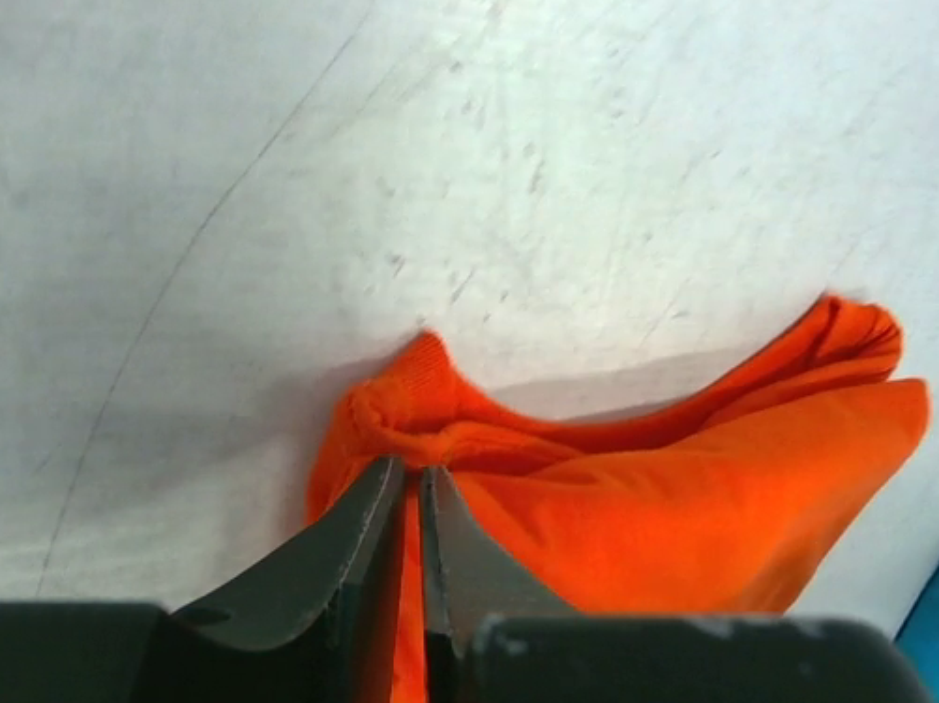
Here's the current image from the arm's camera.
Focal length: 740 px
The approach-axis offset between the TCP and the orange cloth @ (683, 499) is 27mm.
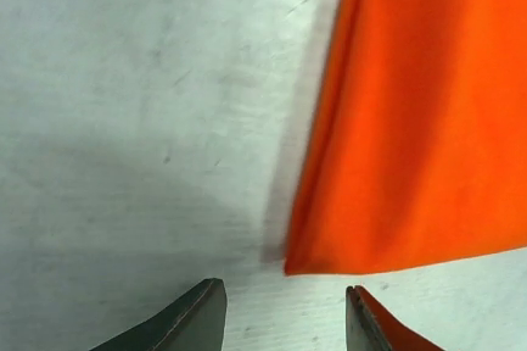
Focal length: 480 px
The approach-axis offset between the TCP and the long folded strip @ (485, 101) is 74mm.
